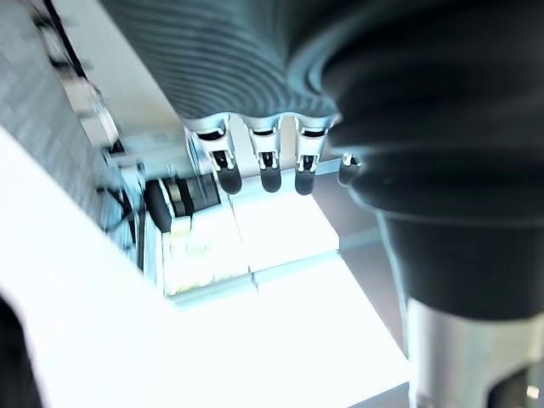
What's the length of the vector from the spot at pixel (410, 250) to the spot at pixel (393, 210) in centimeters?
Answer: 1.2cm
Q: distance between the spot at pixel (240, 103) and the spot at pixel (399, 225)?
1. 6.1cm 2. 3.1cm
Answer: 1. 6.1cm
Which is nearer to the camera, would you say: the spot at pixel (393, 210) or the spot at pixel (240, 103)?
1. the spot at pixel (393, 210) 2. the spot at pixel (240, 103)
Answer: 1. the spot at pixel (393, 210)
